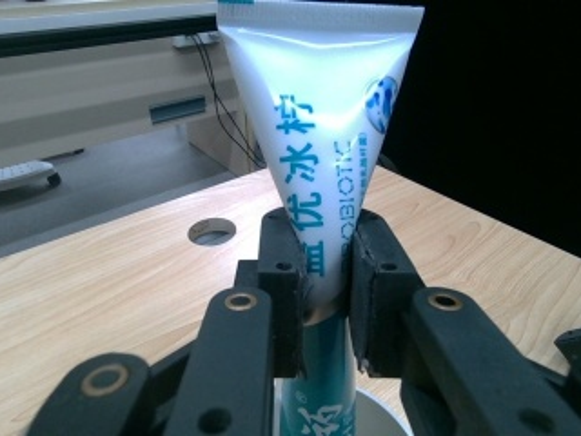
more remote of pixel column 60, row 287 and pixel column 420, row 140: pixel column 420, row 140
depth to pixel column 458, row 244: 15.2 inches
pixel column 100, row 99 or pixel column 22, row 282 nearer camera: pixel column 22, row 282
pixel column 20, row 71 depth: 43.2 inches
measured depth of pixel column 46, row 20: 39.0 inches
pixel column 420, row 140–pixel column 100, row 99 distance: 39.6 inches
